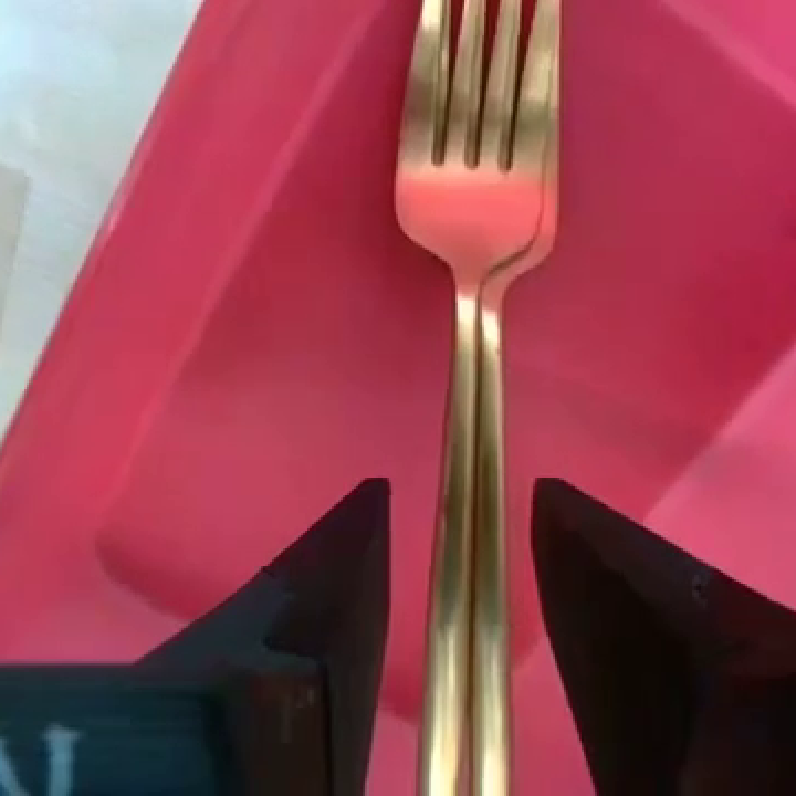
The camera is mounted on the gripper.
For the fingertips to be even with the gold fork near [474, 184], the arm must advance 35 mm.
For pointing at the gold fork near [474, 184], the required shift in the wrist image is up.
